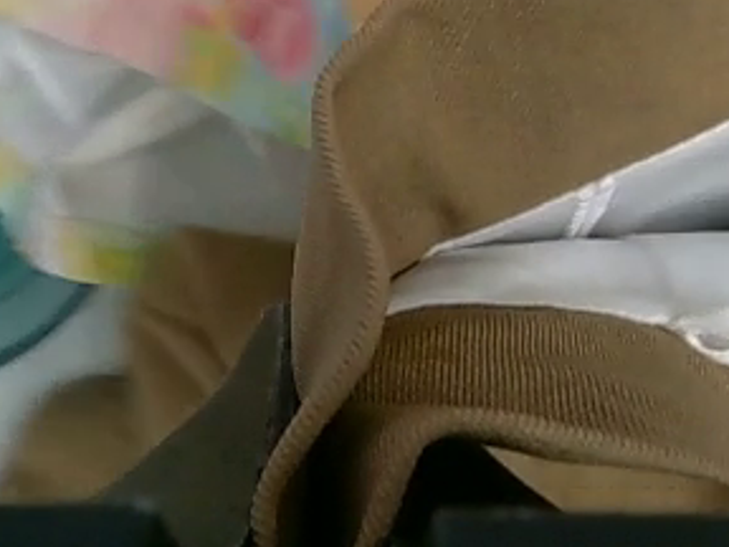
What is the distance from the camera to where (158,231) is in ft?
1.035

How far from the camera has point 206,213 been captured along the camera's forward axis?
318 millimetres

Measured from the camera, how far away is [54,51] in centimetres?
27.1

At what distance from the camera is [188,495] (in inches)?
3.27

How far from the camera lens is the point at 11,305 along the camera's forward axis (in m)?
0.305

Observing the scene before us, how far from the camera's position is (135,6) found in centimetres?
25.6

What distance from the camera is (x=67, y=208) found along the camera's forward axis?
304 mm

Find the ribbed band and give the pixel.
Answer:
(545,381)

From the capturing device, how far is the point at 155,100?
297 millimetres
